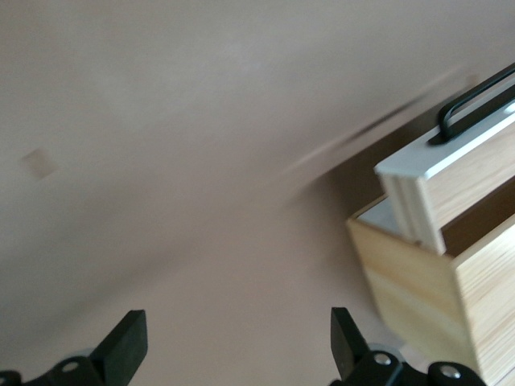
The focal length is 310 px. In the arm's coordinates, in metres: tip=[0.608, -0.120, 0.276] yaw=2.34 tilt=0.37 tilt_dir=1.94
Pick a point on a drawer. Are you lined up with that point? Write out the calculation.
Drawer: pixel (463, 173)
Going straight down, the gripper lands at: (181, 197)
Error right in the picture ~ 0.319 m
Error up in the picture ~ 0.036 m
Picture right, in the arm's axes = (cos(yaw), sin(yaw)) = (cos(2.34), sin(2.34)) = (-0.696, 0.718)
Picture up, in the arm's axes = (-sin(yaw), cos(yaw)) = (-0.718, -0.696)
Move = error right * picture right + error up * picture up = 0.319 * (-0.696, 0.718) + 0.036 * (-0.718, -0.696) = (-0.248, 0.204) m
New position = tip + move = (0.608, -0.120) + (-0.248, 0.204) = (0.360, 0.084) m
Distance to move = sqrt((-0.248)**2 + 0.204**2) = 0.321 m
Lined up (within 0.02 m)? 0.321 >= 0.02, so no
